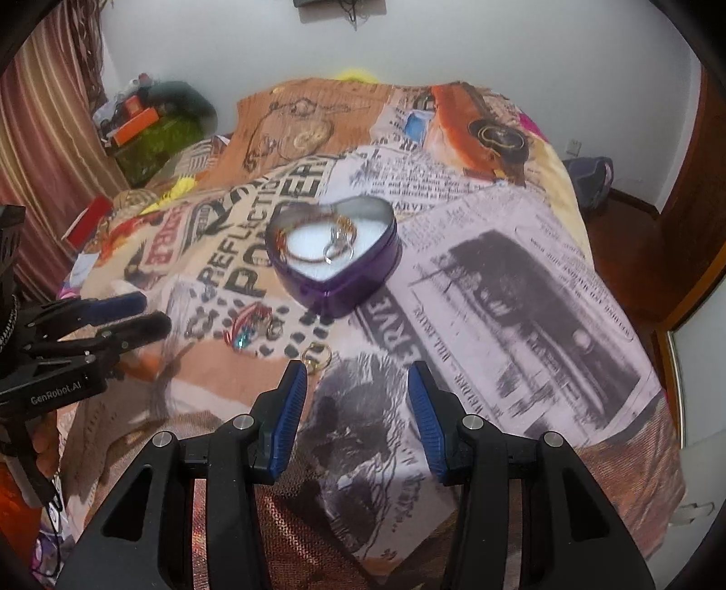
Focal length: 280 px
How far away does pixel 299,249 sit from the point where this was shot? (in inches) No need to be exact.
8 in
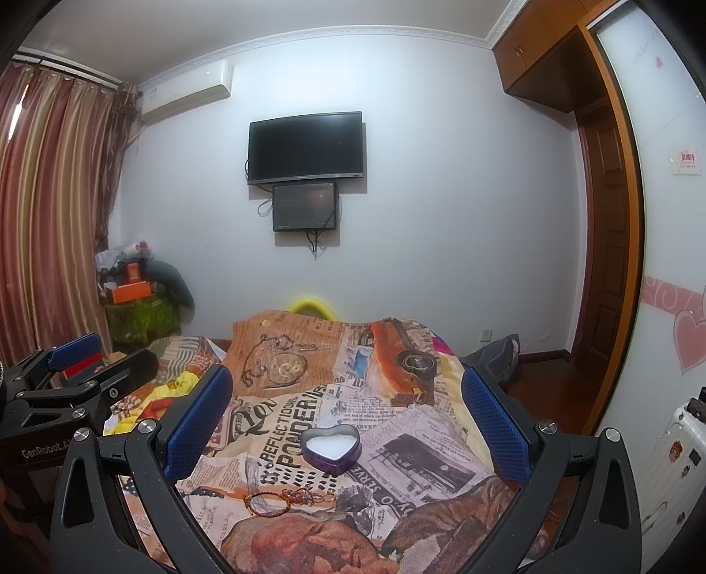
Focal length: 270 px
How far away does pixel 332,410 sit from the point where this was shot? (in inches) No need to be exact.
20 in
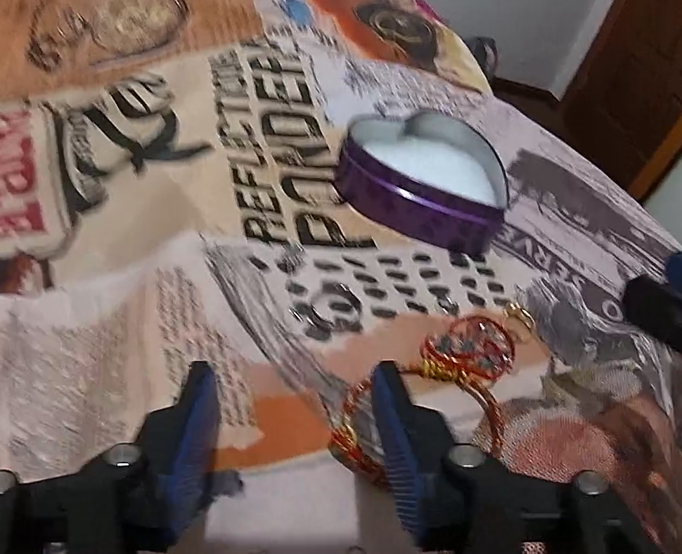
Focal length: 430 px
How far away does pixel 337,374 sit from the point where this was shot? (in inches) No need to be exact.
6 in
